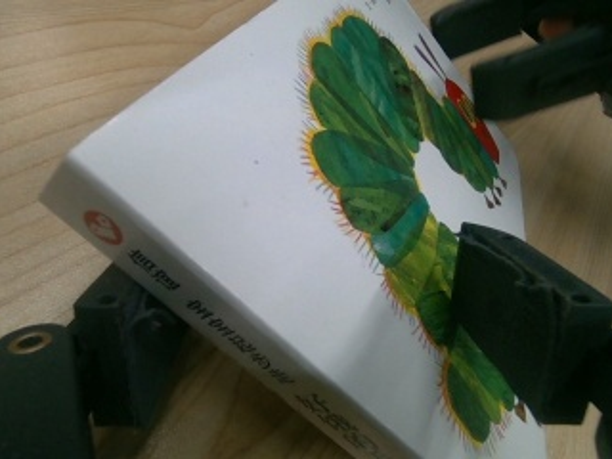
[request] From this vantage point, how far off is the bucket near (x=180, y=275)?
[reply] I can't find the bucket in this picture.
[request] What is the Euclidean distance between the point at (x=94, y=284) and the point at (x=140, y=33)?
[reply] 125 millimeters.
[request] If you measured from the camera, how much farther would the point at (x=77, y=64) be than the raised book near (x=257, y=192)?
[reply] 60 millimeters.
